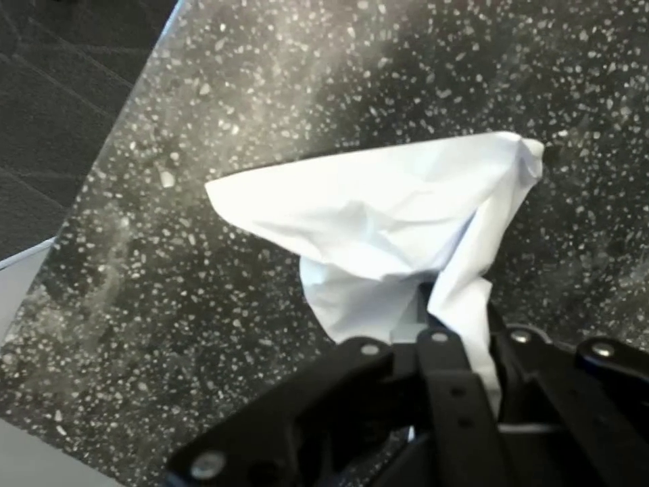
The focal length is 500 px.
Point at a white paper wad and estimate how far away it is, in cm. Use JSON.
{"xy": [372, 216], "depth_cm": 16.0}
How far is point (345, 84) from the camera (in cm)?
16.0
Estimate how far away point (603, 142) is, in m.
0.162
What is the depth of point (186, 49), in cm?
15.9
